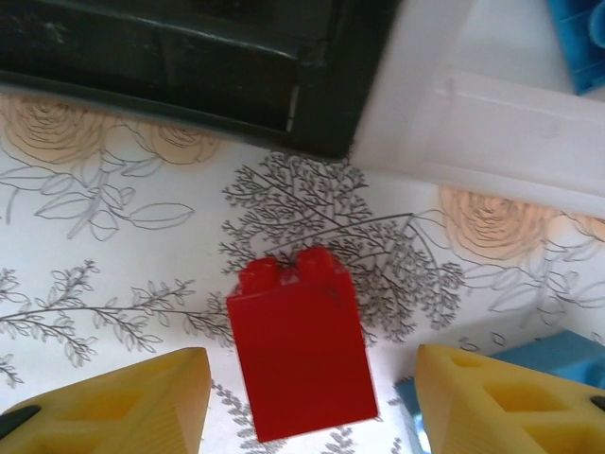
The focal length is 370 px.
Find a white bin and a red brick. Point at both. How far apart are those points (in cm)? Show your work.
White bin: at (492, 113), depth ≈ 7.8 cm
Red brick: at (302, 355), depth ≈ 9.1 cm
Difference across the image ≈ 6.9 cm
Depth difference = 9.1 − 7.8 = 1.3 cm
Straight-line distance = √(difference across the image² + depth difference²) = √(6.9² + 1.3²) = 7.0 cm
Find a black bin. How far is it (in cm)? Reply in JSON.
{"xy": [190, 57], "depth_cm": 7.7}
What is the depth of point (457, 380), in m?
0.07
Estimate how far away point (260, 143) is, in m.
0.09
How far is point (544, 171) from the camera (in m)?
0.09
